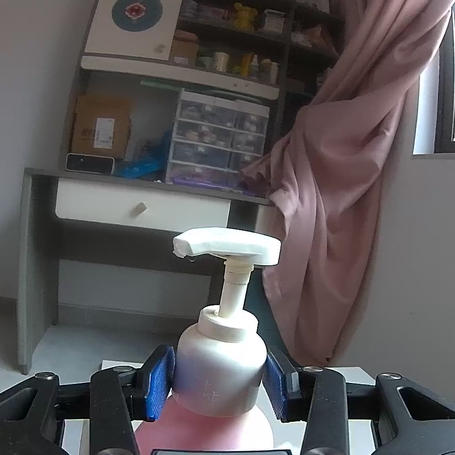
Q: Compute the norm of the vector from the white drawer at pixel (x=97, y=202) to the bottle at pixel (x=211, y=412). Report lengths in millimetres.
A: approximately 1066 mm
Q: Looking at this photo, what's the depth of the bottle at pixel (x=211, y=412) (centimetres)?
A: approximately 13 cm
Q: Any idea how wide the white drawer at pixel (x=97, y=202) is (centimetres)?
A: approximately 13 cm
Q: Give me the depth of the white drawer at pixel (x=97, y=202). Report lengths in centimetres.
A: approximately 108 cm
